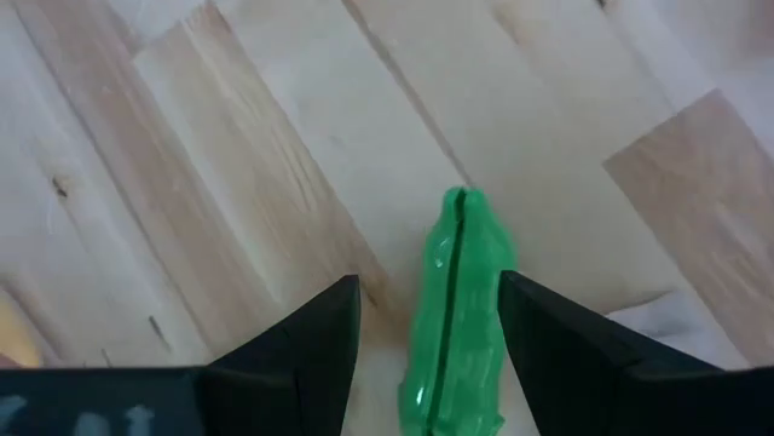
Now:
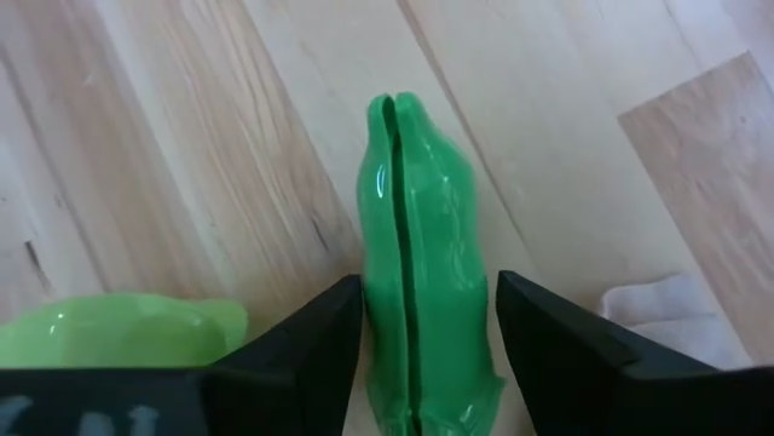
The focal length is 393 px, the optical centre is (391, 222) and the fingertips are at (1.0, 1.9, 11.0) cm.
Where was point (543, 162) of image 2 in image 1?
[541, 210]
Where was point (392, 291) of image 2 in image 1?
[433, 339]
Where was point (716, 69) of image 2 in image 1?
[687, 109]
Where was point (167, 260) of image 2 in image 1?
[253, 324]
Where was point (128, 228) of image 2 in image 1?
[221, 300]
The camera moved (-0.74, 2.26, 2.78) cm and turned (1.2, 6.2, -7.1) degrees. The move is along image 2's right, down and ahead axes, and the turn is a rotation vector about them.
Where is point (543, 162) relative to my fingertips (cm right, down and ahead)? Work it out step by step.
In image 1: (541, 210)
Lens distortion: small
With the camera's turn undone = (541, 210) rotated by (-1.2, -6.2, 7.1) degrees = (494, 234)
Disparity in y = 234 − 162 = 72 px
Pixels from centre = 234 − 222 = 12 px
Depth = (focal length × move down − pixels from centre × move ahead) / disparity = (393 × 2.26 − 12 × 2.78) / 72 = (888.18 − 33.36) / 72 = 854.82 / 72 = 11.9 cm
Right of the camera = (x − centre x) × depth / focal length = (543 − 391) × 11.9 / 393 = 4.6 cm
Down from the camera = (y − centre y) × depth / focal length = (162 − 222) × 11.9 / 393 = -1.8 cm
From the fingertips = (right, down, depth) − fingertips = (4.6, -1.8, 11.9) − (1.0, 1.9, 11.0) = (3.6, -3.7, 0.9) cm
Between the fingers? no
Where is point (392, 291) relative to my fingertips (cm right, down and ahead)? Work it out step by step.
In image 1: (433, 339)
Lens distortion: small
With the camera's turn undone = (433, 339) rotated by (-1.2, -6.2, 7.1) degrees = (375, 349)
Disparity in y = 349 − 291 = 58 px
Pixels from centre = 349 − 222 = 127 px
Depth = (focal length × move down − pixels from centre × move ahead) / disparity = (393 × 2.26 − 127 × 2.78) / 58 = (888.18 − 353.06) / 58 = 535.12 / 58 = 9.2 cm
Right of the camera = (x − centre x) × depth / focal length = (392 − 391) × 9.2 / 393 = 0.0 cm
Down from the camera = (y − centre y) × depth / focal length = (291 − 222) × 9.2 / 393 = 1.6 cm
From the fingertips = (right, down, depth) − fingertips = (0.0, 1.6, 9.2) − (1.0, 1.9, 11.0) = (-1.0, -0.3, -1.8) cm
Between the fingers? yes
